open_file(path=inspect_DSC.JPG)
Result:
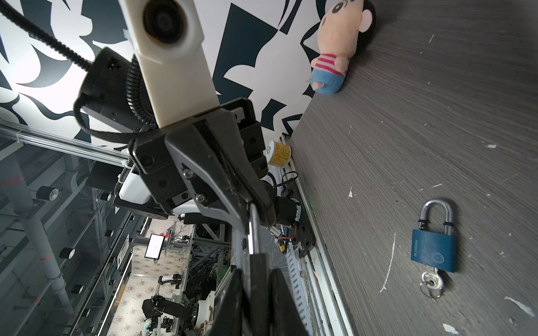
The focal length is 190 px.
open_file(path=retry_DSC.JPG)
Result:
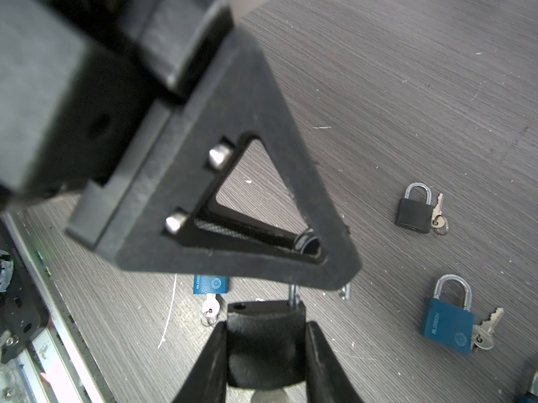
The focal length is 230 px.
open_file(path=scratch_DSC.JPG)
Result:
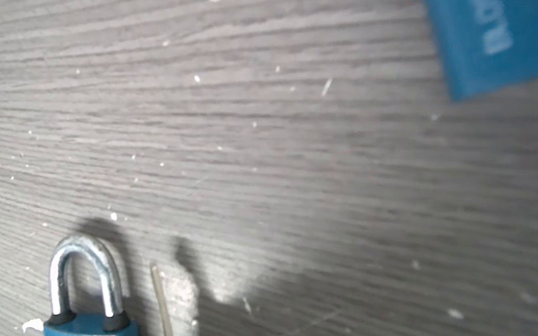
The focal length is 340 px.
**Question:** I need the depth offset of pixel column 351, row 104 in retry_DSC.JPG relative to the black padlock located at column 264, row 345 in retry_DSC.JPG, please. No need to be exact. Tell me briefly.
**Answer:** By about 23 centimeters.

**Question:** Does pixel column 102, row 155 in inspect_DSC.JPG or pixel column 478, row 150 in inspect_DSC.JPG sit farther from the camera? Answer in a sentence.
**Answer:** I'd go with pixel column 102, row 155 in inspect_DSC.JPG.

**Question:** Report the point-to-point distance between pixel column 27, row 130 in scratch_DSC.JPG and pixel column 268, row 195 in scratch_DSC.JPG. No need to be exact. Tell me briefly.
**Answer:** Roughly 10 centimeters.

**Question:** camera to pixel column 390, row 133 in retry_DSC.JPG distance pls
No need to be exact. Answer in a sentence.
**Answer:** The depth is 28 centimeters.

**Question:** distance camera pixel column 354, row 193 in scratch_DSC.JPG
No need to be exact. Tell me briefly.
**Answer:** Depth: 8 centimeters.

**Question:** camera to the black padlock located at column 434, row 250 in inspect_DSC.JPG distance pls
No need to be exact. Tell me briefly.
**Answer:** Close to 20 centimeters.

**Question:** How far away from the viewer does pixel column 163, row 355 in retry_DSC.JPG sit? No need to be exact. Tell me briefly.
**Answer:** 24 centimeters or so.

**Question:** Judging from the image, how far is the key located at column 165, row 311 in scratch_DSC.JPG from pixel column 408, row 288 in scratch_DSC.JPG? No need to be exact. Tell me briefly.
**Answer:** Around 6 centimeters, point to point.

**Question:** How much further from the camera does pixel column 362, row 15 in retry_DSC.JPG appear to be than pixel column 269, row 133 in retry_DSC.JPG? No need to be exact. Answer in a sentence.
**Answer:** The gap is 28 centimeters.

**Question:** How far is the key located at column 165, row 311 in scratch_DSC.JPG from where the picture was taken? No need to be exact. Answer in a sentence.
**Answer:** It's roughly 10 centimeters from the lens.

